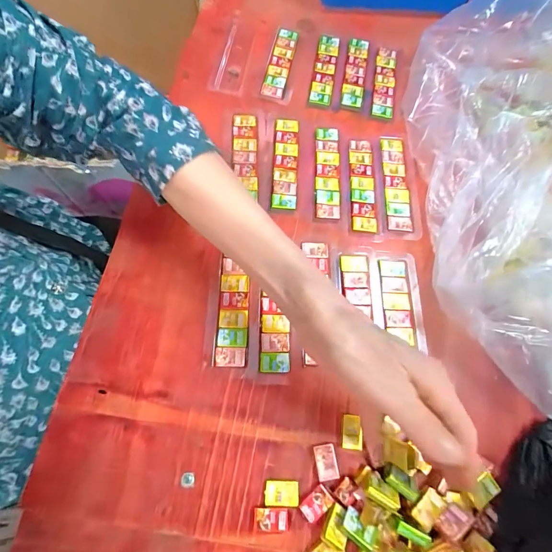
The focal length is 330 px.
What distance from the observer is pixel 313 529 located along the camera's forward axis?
259 mm

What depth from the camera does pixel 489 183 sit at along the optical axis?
0.34m

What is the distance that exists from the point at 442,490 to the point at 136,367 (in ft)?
0.88

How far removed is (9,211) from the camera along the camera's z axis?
32.9 cm

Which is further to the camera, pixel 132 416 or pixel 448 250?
pixel 448 250

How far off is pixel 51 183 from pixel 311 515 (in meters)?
0.52

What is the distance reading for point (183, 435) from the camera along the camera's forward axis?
27.2 cm

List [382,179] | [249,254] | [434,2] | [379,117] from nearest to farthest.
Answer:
1. [249,254]
2. [382,179]
3. [379,117]
4. [434,2]

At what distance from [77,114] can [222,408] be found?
0.24 metres

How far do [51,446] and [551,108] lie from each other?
1.821 ft

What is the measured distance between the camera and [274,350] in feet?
0.97

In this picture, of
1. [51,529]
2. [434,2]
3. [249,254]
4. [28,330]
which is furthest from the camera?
[434,2]

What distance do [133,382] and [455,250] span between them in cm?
31.4

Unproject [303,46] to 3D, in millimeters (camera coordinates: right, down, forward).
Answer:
(37, -309, 451)

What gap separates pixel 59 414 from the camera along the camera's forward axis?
0.27 meters

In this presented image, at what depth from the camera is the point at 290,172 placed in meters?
0.36

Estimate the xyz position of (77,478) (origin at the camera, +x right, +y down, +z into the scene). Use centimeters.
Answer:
(-15.2, 15.5, 25.6)

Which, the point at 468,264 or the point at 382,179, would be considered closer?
the point at 468,264

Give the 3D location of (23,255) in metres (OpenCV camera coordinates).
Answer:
(-0.233, -0.019, 0.308)

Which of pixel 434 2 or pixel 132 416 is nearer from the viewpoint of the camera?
pixel 132 416

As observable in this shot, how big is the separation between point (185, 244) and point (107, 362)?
0.416 feet

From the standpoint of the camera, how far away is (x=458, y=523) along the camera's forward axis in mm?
243

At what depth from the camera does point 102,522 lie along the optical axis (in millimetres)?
248
